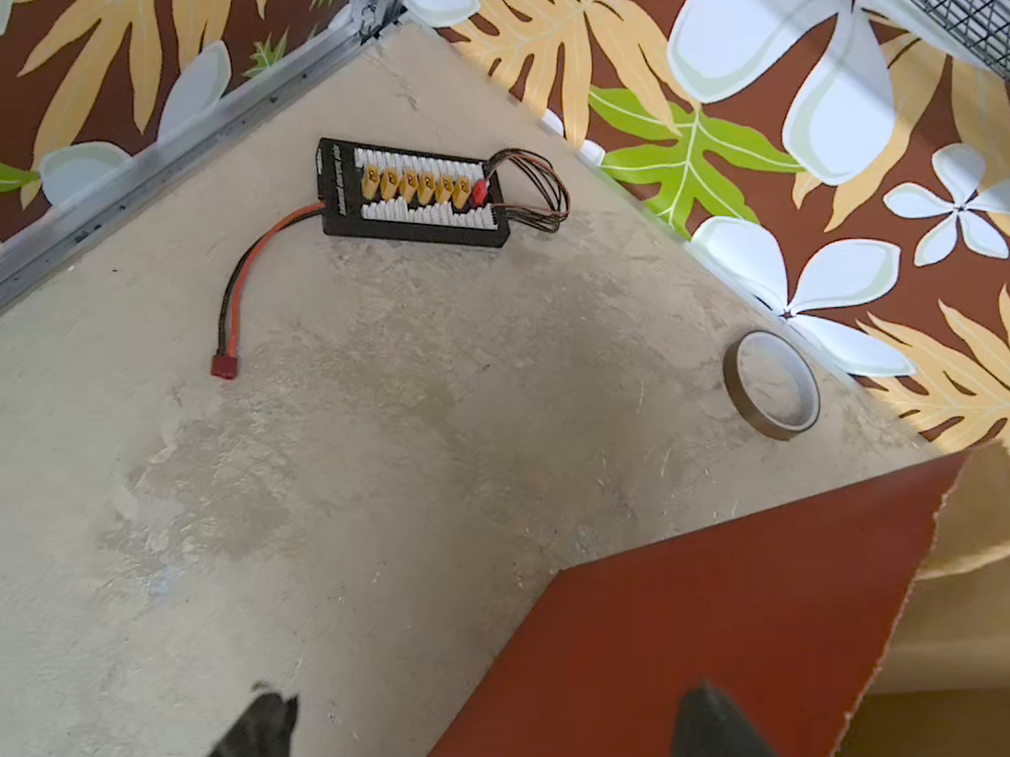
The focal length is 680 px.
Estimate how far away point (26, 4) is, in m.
0.324
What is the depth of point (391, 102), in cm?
54.3
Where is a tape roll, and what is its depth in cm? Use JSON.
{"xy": [757, 343], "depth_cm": 58.1}
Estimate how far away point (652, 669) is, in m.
0.229
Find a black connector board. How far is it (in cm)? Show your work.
Pixel: (375, 193)
Endpoints: (318, 185), (499, 200)
Apparent size = sqrt((499 - 318)^2 + (200 - 185)^2) = 182 px
True size ≈ 13.4 cm
Distance = focal length * true size / apparent size = 680 * 13.4 / 182 = 50.1 cm
